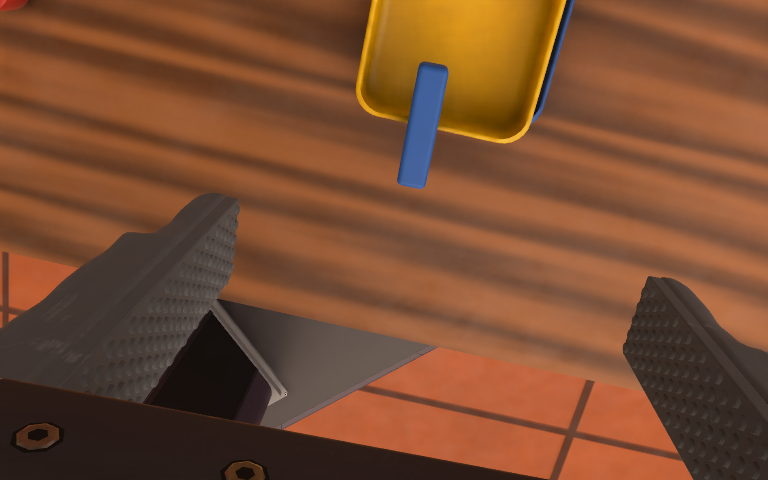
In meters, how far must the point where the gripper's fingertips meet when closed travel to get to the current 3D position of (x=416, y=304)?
0.296

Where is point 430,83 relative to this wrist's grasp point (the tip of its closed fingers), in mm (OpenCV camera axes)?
(10, -91, 162)

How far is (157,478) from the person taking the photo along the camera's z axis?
0.210 feet

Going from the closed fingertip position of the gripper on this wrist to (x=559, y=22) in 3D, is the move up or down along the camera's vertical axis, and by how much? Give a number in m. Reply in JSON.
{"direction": "up", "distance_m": 0.123}

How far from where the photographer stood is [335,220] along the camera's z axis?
46.1 cm

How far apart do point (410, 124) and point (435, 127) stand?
0.013m

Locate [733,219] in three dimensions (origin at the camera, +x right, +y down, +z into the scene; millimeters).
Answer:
(228, -13, 440)

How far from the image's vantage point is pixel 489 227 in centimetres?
45.4

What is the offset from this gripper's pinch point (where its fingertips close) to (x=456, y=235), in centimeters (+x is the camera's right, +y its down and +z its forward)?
(3.5, -1.3, 27.3)

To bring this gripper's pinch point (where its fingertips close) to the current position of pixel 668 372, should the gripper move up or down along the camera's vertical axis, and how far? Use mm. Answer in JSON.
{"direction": "down", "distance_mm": 21}

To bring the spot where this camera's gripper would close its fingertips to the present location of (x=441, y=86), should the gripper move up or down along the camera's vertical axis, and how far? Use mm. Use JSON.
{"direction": "up", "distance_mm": 89}

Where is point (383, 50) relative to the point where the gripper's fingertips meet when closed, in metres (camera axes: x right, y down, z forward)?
(-0.014, -0.119, 0.201)

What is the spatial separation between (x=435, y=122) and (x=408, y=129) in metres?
0.015

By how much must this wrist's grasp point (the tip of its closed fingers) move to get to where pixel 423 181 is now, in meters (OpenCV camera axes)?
(0.007, -0.042, 0.181)

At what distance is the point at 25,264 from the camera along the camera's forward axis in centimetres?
139.9

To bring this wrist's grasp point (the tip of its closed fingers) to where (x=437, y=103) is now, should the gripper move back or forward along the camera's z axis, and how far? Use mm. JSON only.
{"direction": "forward", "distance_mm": 165}

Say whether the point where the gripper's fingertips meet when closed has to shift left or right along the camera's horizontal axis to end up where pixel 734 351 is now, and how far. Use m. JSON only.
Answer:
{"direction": "right", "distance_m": 0.059}

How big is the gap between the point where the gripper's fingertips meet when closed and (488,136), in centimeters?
20.4

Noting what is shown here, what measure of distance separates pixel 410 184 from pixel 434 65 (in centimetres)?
6.4

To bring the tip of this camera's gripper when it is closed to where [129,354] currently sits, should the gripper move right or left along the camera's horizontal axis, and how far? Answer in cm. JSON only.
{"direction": "left", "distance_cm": 5.8}
